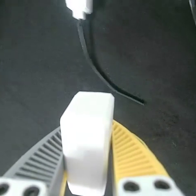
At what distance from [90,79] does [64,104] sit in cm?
5.4

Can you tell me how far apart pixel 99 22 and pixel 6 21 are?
143 mm

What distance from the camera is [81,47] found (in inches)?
9.23

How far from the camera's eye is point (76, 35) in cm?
23.3

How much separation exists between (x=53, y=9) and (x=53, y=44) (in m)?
0.043

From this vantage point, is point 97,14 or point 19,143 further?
point 19,143

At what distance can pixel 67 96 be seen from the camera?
0.845 feet

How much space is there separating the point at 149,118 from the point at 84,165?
0.143 meters

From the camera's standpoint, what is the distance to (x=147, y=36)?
206mm

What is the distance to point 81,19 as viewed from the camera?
0.226m

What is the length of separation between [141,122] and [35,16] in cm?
19.5

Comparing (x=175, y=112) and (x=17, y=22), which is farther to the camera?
(x=17, y=22)

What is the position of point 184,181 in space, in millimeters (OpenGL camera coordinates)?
(103, -100, -227)

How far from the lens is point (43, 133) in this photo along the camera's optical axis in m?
0.287

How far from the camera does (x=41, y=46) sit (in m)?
0.254

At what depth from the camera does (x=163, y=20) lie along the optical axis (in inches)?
7.79

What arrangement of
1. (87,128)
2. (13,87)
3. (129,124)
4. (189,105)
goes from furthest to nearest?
1. (13,87)
2. (129,124)
3. (189,105)
4. (87,128)

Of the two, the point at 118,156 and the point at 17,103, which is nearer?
the point at 118,156

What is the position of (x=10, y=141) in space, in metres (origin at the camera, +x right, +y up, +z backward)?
(-0.150, -0.074, -0.316)

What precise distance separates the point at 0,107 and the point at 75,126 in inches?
10.40

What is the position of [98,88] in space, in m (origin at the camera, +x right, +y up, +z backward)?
(0.001, 0.012, -0.239)

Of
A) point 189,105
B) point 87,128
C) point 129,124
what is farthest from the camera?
point 129,124

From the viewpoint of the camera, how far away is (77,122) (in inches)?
3.53
